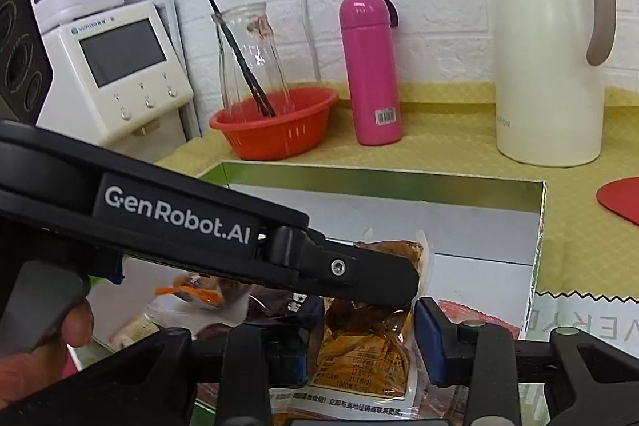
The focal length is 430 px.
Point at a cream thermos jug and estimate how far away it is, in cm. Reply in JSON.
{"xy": [558, 1], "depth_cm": 36.7}
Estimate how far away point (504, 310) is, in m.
0.257
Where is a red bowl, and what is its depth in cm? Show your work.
Location: (253, 135)
Edges: (225, 138), (328, 114)
Span in the image = √((328 − 225)² + (138 − 114)²) = 106 px
Physical span ≈ 14.1 cm
Depth = focal length × physical span / span in the image = 430 × 14.1 / 106 = 57.2 cm
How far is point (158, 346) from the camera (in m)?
0.081
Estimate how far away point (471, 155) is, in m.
0.489
